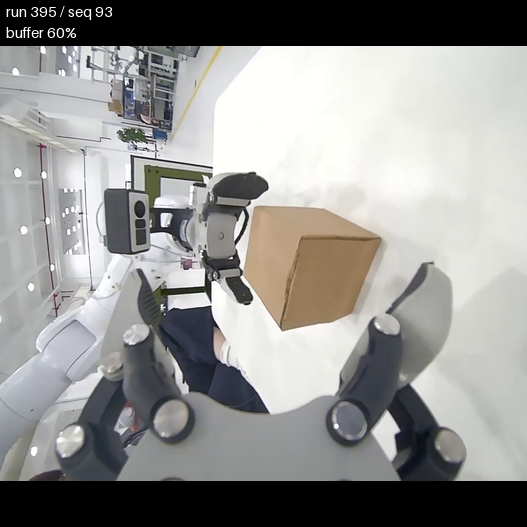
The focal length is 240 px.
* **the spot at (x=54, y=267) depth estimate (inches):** 219.4
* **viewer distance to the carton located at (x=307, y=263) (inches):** 6.8
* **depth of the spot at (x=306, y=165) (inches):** 10.5
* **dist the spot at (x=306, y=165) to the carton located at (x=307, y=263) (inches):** 6.0
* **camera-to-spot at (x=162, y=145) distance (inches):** 194.6
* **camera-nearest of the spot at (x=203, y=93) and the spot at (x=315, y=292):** spot at (x=315, y=292)
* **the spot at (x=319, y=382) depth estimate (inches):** 11.1
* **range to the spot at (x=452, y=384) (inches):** 5.7
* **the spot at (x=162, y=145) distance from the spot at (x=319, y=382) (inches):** 231.2
